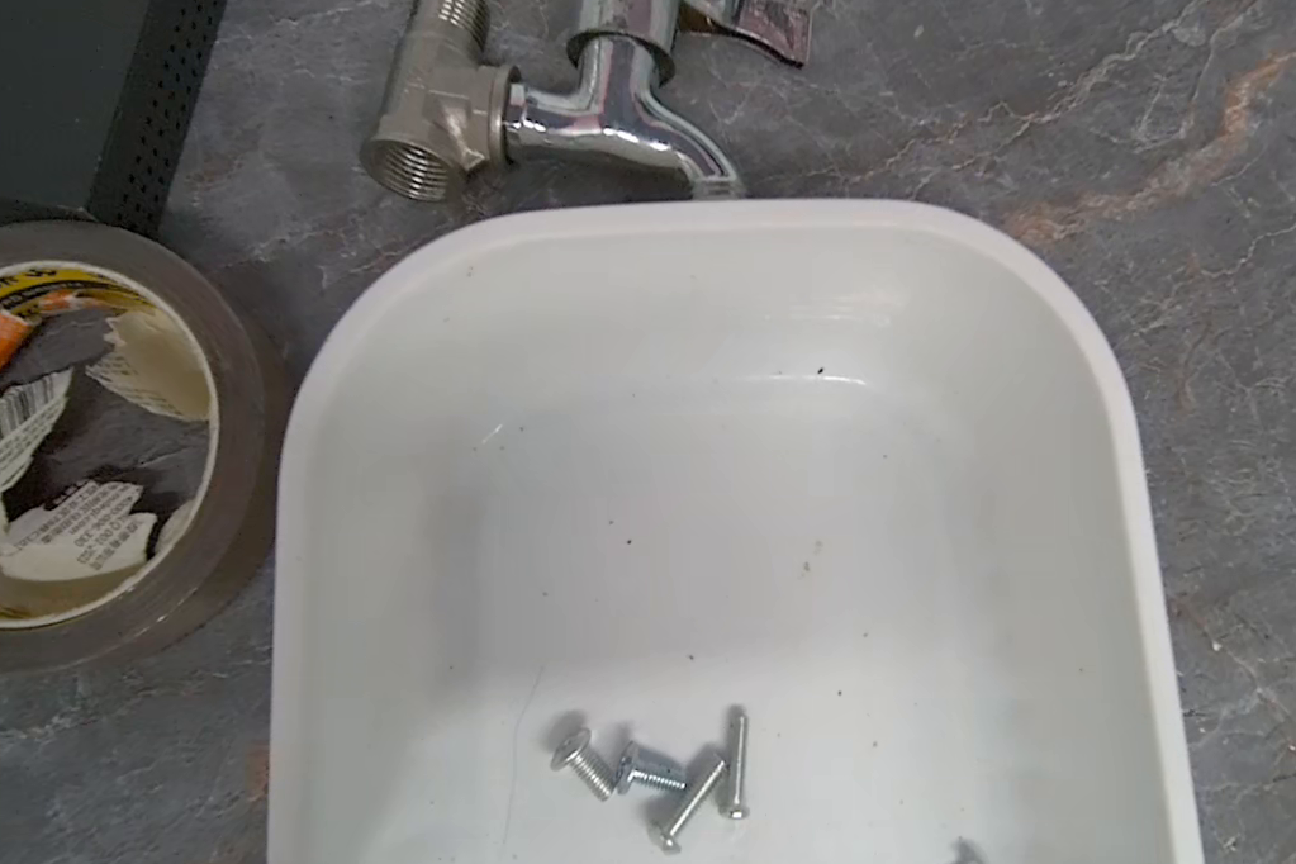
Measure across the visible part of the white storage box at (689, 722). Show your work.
True size: about 16.3 cm
Edges: (271, 722), (1182, 722)
Apparent size = 1182 - 271 = 911 px
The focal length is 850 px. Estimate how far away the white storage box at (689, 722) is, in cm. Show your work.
Distance from the camera = focal length * true size / apparent size = 850 * 16.3 / 911 = 15.2 cm
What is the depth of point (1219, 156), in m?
0.254
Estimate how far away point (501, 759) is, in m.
0.206
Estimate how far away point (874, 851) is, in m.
0.208
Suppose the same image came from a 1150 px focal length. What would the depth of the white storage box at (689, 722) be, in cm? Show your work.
Distance from the camera = focal length * true size / apparent size = 1150 * 16.3 / 911 = 20.6 cm
